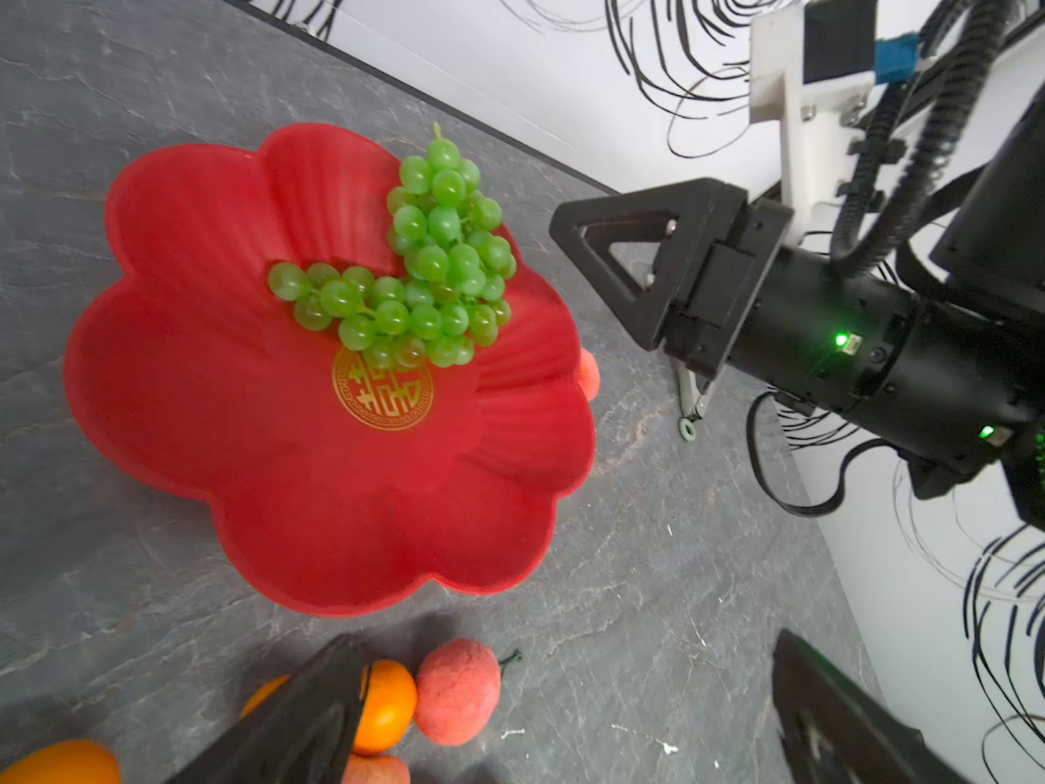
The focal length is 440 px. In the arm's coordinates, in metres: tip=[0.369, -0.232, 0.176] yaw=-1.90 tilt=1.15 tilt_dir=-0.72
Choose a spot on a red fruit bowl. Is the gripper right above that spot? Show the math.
Red fruit bowl: at (373, 484)
Where the gripper would land: (337, 665)
Offset right in the picture ≈ -0.003 m
Offset up in the picture ≈ 0.082 m
Picture right, in the arm's axes = (cos(yaw), sin(yaw)) = (cos(-1.90), sin(-1.90)) = (-0.323, -0.946)
Picture up, in the arm's axes = (-sin(yaw), cos(yaw)) = (0.946, -0.323)
Move = offset right × picture right + offset up × picture up = -0.003 × (-0.323, -0.946) + 0.082 × (0.946, -0.323) = (0.079, -0.024) m
Goal = tip + move = (0.369, -0.232) + (0.079, -0.024) = (0.448, -0.256) m
Length of the move = √(0.079² + (-0.024)²) = 0.083 m
Lined up (within 0.02 m)? 0.083 ≥ 0.02, so no
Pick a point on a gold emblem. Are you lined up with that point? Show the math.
Gold emblem: at (387, 399)
Where the gripper would land: (337, 665)
Offset right in the picture ≈ -0.006 m, ignoring height (the point only appears right of the landing spot because of the viewpoint)
Offset up in the picture ≈ 0.131 m
Picture right, in the arm's axes = (cos(yaw), sin(yaw)) = (cos(-1.90), sin(-1.90)) = (-0.323, -0.946)
Picture up, in the arm's axes = (-sin(yaw), cos(yaw)) = (0.946, -0.323)
Move = offset right × picture right + offset up × picture up = -0.006 × (-0.323, -0.946) + 0.131 × (0.946, -0.323) = (0.126, -0.037) m
Goal = tip + move = (0.369, -0.232) + (0.126, -0.037) = (0.495, -0.269) m
Length of the move = √(0.126² + (-0.037)²) = 0.131 m
Lined up (within 0.02 m)? 0.131 ≥ 0.02, so no
